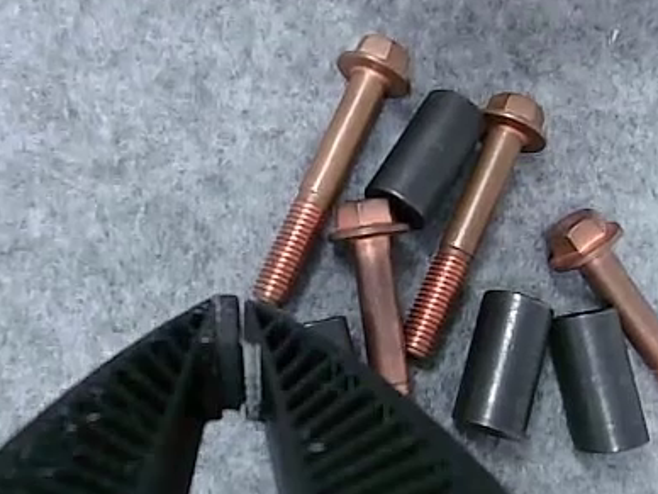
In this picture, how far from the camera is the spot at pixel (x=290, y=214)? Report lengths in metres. Roughly 0.186 m.
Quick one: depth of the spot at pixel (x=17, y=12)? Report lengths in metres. Roughly 0.182 m.
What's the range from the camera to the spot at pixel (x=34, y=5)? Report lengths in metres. Roughly 0.183 m.
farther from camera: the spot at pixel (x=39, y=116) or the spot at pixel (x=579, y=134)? The spot at pixel (x=579, y=134).
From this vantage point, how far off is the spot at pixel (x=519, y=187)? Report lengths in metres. Roughly 0.207 m.
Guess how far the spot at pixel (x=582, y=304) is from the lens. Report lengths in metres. Roughly 0.205 m.
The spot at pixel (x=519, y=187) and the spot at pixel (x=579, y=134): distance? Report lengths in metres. Roughly 0.024 m.
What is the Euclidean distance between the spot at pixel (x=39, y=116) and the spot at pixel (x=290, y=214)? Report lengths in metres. Roughly 0.066 m.
